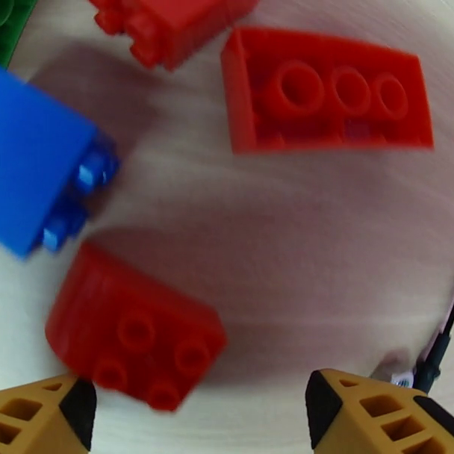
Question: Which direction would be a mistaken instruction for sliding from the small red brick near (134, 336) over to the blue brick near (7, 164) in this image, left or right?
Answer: right

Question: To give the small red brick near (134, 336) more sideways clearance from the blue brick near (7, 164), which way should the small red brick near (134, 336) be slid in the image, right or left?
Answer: right

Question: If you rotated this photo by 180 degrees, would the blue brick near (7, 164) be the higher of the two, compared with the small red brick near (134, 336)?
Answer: no

